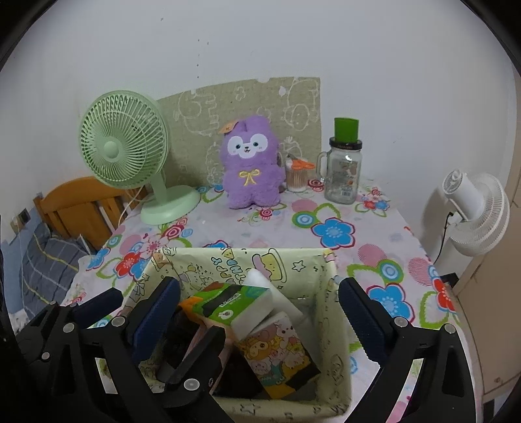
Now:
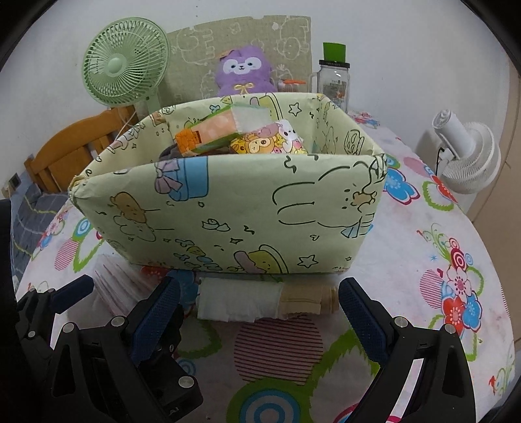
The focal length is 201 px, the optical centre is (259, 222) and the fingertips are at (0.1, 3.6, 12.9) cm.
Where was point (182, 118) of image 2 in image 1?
[185, 261]
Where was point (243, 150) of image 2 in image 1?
[244, 350]
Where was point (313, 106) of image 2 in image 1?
[318, 262]
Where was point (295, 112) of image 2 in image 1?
[299, 268]
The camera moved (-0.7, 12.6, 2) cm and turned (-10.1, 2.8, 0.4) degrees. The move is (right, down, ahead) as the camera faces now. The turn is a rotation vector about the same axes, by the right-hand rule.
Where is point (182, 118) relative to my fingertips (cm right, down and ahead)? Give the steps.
In image 1: (185, 261)
Lens distortion: too large to triangulate
Depth by eye ≈ 19.3 cm
Right of the camera ≈ -8.7 cm
Down from the camera ≈ -11.8 cm
Offset = (right, down, depth) − fingertips = (-8.7, -11.8, 19.3) − (0.1, 3.6, 12.9) = (-8.8, -15.4, 6.4) cm
Between the fingers? no
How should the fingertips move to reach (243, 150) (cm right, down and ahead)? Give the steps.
In image 1: (244, 350)
Lens distortion: too large to triangulate
Depth by eye ≈ 12.9 cm
Right of the camera ≈ -1.0 cm
Down from the camera ≈ -4.9 cm
Offset = (right, down, depth) − fingertips = (-1.0, -4.9, 12.9) − (0.1, 3.6, 12.9) = (-1.1, -8.5, 0.0) cm
Between the fingers? no
